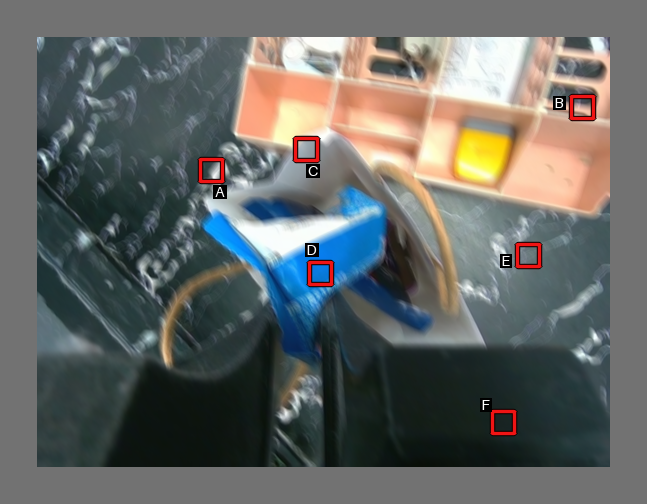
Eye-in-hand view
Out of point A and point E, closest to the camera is point E.
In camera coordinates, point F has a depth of 3.0 cm.
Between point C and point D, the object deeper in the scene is point C.
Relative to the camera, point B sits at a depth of 33.0 cm.
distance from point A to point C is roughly 26.3 cm
